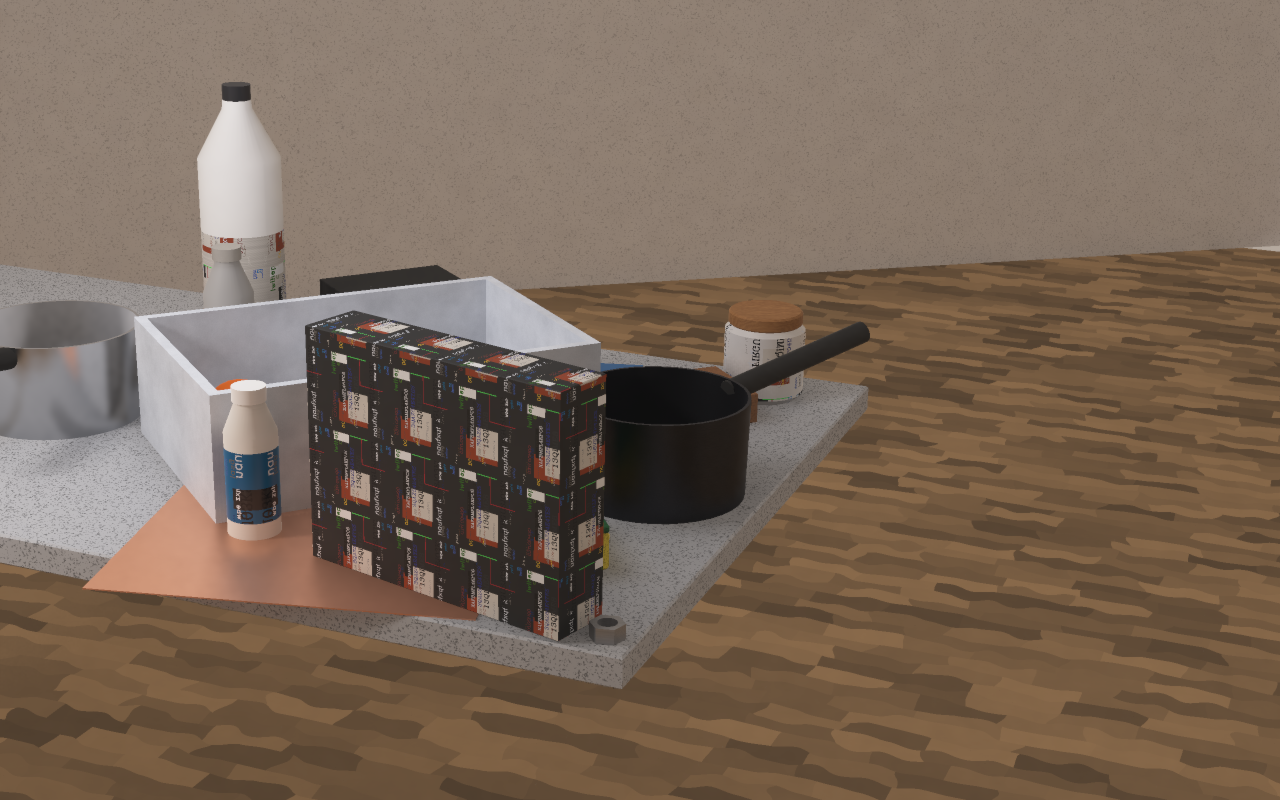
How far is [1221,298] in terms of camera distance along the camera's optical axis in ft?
17.42

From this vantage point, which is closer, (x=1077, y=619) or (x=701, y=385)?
(x=701, y=385)

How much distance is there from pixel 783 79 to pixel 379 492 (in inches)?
150.69

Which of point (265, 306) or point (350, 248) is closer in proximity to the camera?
point (265, 306)

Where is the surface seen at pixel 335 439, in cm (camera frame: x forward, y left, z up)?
(161.4, 25.2, -3.3)

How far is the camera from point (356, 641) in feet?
10.55

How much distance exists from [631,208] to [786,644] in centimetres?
223.1

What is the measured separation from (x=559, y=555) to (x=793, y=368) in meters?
0.46

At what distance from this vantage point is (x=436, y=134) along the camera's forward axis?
5.04 m

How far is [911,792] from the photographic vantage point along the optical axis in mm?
2798

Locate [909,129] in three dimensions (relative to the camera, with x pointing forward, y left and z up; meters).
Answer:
(5.413, -0.747, 0.750)

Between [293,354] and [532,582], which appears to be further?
[293,354]

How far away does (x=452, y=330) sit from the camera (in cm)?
206.5

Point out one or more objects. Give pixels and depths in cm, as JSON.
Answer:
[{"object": "box", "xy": [458, 470], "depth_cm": 153.9}, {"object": "nut", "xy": [607, 630], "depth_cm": 151.7}]

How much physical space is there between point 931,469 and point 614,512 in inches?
92.54

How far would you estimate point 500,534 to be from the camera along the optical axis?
1530mm

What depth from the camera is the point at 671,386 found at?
1.88m

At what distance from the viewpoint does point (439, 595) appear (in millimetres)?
1588
